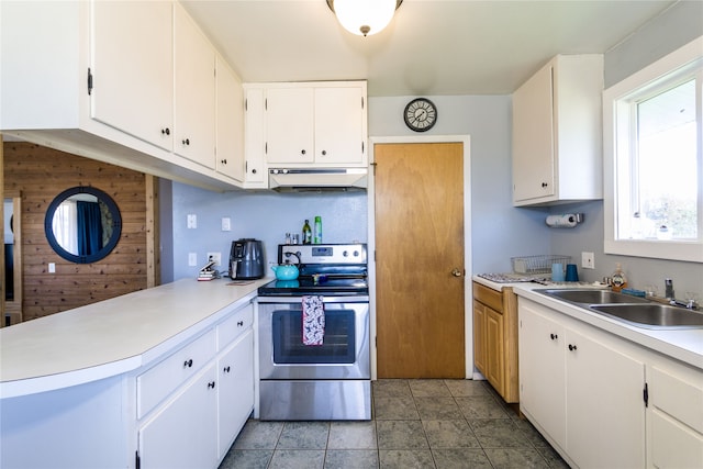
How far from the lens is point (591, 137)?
196 centimetres

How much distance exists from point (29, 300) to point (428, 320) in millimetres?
4830

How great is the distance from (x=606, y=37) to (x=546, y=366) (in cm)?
198

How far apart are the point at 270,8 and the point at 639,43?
209cm

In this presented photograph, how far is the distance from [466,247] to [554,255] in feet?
2.32

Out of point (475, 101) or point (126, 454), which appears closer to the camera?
point (126, 454)

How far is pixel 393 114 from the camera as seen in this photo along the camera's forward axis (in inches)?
102

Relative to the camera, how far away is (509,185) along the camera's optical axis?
2.59 meters

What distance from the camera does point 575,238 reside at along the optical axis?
88.7 inches

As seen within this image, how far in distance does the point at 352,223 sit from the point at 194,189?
138cm

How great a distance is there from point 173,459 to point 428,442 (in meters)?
1.37

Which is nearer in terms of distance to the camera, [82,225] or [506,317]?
[506,317]

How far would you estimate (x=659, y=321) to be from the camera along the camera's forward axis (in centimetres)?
145

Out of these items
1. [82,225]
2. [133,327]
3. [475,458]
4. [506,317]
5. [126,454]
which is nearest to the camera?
[126,454]

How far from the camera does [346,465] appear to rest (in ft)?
5.26

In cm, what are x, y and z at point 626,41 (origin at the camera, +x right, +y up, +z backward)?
(166, 117, -181)

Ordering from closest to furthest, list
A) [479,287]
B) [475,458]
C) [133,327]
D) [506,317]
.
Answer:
[133,327]
[475,458]
[506,317]
[479,287]

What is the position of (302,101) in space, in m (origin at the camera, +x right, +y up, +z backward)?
(-0.37, 1.01, -2.27)

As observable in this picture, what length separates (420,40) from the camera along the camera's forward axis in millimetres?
1811

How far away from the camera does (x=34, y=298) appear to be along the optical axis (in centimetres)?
373

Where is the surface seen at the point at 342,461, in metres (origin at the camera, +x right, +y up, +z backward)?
(-0.05, -1.24, -1.63)

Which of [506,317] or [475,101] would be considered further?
[475,101]

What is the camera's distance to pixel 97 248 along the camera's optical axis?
3.73 m
